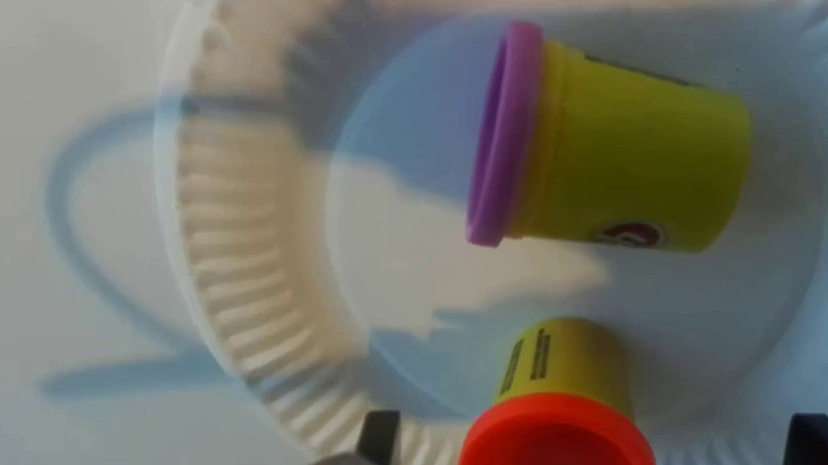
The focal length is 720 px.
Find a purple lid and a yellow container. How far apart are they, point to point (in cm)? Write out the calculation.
Purple lid: at (519, 58), depth ~ 13.7 cm
Yellow container: at (610, 163), depth ~ 14.5 cm
Offset across the image ~ 2.6 cm
Depth offset = 14.5 - 13.7 = 0.8 cm
Distance = sqrt(offset across the image**2 + depth offset**2) = sqrt(2.6**2 + 0.8**2) = 2.7 cm
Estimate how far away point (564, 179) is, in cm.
14.5
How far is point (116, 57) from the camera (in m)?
0.20
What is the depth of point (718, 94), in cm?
15.4
